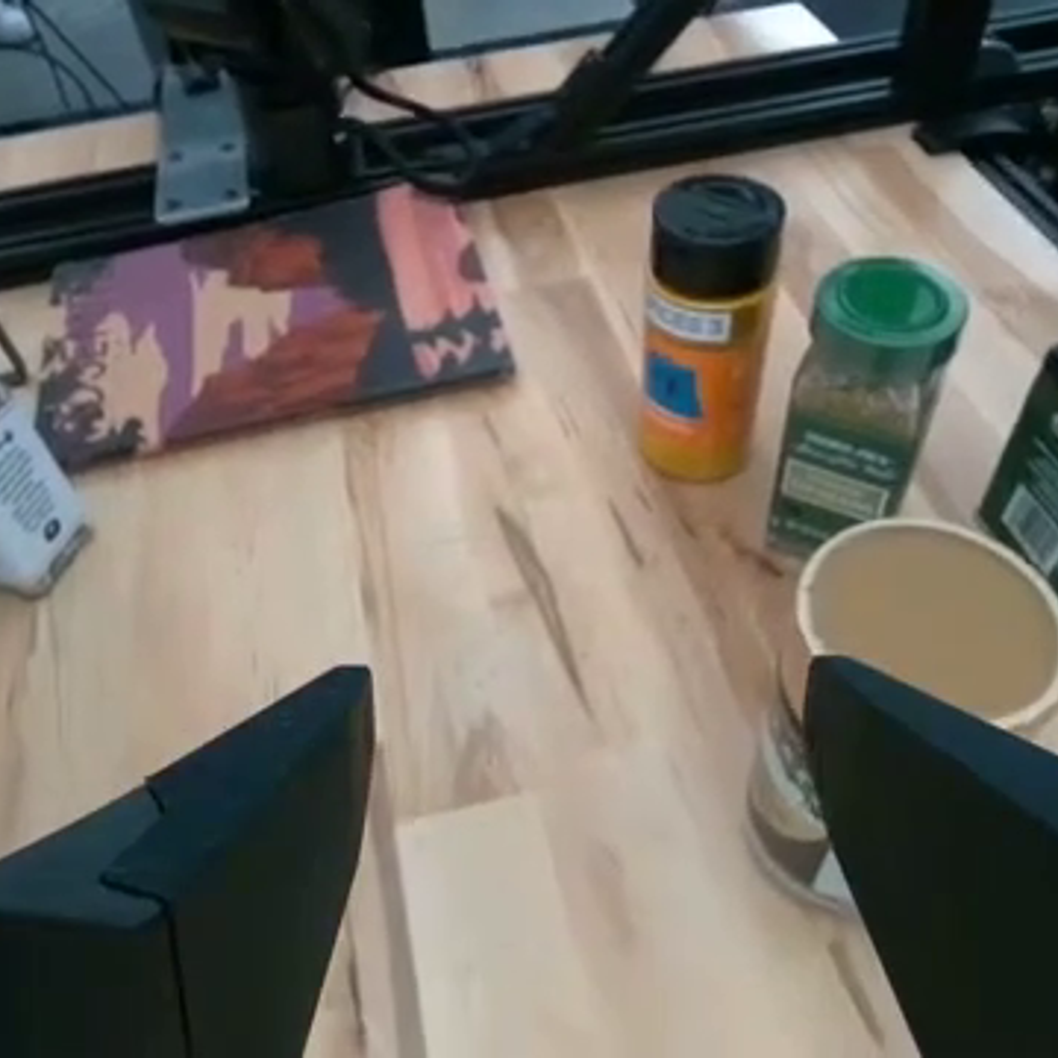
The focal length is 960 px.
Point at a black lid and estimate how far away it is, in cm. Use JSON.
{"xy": [715, 210], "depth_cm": 31.5}
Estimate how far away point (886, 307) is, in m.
0.286
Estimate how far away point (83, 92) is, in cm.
230.6
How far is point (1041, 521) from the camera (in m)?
0.328
